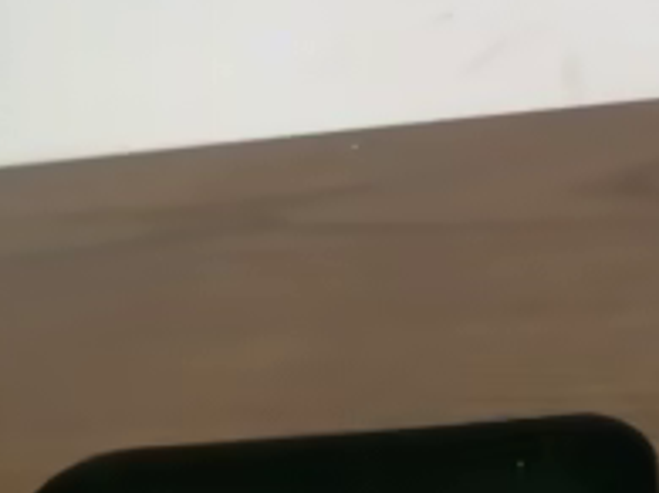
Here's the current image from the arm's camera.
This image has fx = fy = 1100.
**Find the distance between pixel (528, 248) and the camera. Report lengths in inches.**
19.0 inches

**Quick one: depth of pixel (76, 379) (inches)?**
18.8 inches

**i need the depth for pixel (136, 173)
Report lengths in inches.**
26.1 inches

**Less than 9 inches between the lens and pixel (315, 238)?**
no

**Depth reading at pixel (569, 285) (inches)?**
17.7 inches

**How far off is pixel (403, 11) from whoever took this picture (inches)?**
23.6 inches

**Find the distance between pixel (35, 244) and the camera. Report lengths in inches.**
24.0 inches

